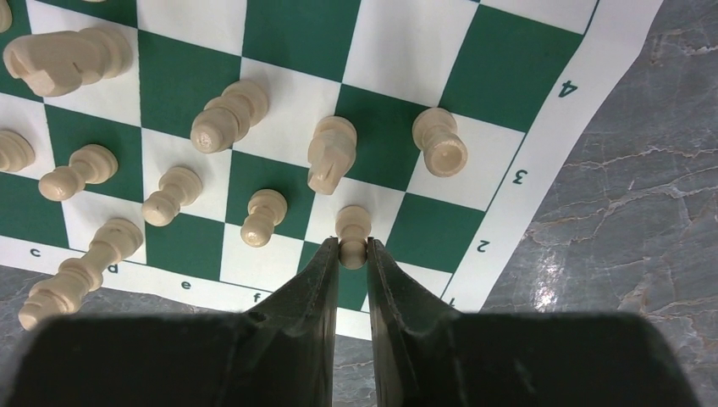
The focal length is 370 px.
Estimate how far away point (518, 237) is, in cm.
16.6
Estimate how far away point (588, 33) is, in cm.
12.1
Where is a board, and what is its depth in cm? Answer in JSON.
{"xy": [519, 63], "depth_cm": 12.8}
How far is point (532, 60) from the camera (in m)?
0.127
